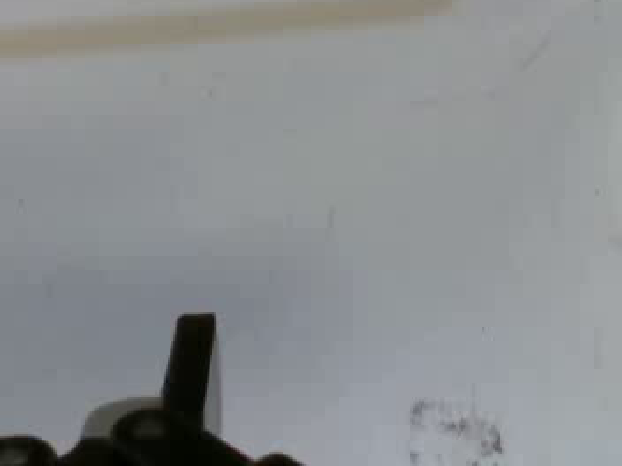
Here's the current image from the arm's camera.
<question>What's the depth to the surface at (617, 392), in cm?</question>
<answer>approx. 43.1 centimetres</answer>
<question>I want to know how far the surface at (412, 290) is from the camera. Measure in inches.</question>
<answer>approx. 17.5 inches</answer>
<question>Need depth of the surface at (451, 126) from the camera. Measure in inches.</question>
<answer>approx. 18.6 inches</answer>
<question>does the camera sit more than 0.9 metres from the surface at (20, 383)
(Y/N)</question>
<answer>N</answer>
